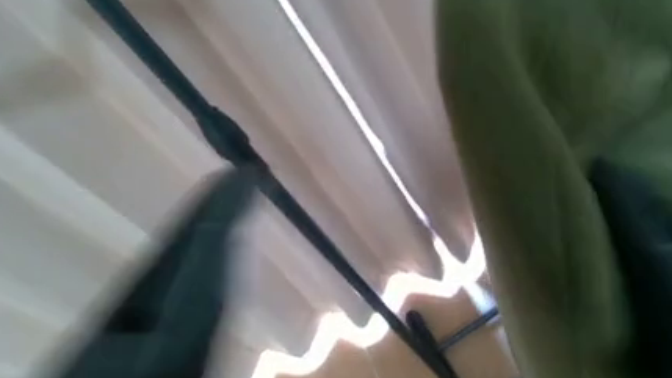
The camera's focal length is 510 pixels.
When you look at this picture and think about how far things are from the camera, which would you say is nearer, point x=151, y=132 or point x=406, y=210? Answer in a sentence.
In this photo, of point x=151, y=132 and point x=406, y=210, the one closer to the camera is point x=151, y=132.

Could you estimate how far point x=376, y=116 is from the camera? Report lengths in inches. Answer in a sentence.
Measured from the camera, point x=376, y=116 is 34.3 in away.

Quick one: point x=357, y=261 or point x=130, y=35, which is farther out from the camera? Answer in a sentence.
In this photo, of point x=130, y=35 and point x=357, y=261, the more distant one is point x=357, y=261.

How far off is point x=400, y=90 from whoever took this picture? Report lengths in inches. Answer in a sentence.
Seen from the camera, point x=400, y=90 lies at a depth of 34.1 in.

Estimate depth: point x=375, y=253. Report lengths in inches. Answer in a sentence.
Along the camera's viewing axis, point x=375, y=253 is 46.0 in out.

